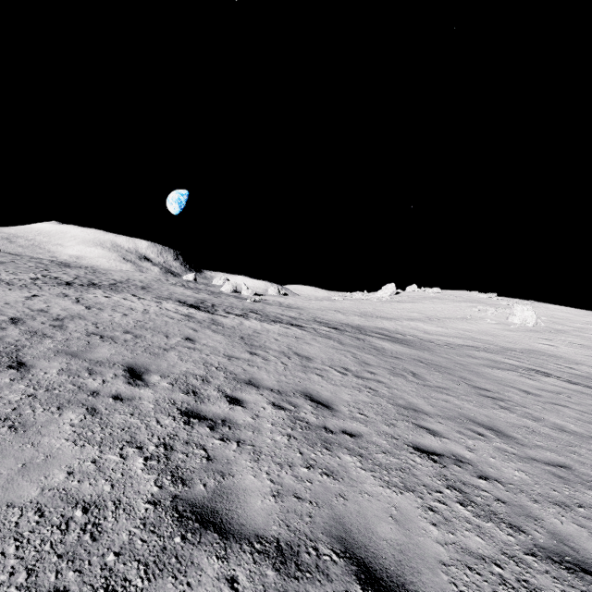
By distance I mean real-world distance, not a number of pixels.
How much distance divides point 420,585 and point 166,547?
7.48ft

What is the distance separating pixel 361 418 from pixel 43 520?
5109 mm

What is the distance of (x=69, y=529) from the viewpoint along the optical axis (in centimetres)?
255

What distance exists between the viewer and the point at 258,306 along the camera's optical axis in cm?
3238

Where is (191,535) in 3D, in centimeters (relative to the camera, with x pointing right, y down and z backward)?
(-96, 220, -273)

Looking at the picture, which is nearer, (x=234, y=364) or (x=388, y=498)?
(x=388, y=498)

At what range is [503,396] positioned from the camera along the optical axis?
393 inches

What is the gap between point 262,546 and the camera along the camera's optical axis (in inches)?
108

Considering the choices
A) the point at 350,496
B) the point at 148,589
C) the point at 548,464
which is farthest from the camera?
the point at 548,464

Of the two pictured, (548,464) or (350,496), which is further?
(548,464)

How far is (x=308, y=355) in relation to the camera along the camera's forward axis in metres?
11.2

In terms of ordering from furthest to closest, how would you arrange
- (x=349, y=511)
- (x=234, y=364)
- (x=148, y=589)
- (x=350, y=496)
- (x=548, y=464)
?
(x=234, y=364) > (x=548, y=464) > (x=350, y=496) > (x=349, y=511) > (x=148, y=589)

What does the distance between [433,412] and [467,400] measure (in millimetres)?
2229

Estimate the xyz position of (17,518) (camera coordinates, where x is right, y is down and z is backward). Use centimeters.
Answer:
(-241, 192, -256)

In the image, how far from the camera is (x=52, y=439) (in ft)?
12.1

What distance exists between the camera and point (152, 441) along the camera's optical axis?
13.3ft

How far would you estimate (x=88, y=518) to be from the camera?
269cm

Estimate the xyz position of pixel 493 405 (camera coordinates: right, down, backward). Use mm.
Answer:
(5859, 3252, -8781)

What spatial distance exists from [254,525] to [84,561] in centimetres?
142

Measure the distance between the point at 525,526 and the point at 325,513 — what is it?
2.64 meters

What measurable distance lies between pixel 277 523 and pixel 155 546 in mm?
1146

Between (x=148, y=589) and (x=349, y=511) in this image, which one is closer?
(x=148, y=589)

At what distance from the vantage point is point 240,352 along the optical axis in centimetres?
978
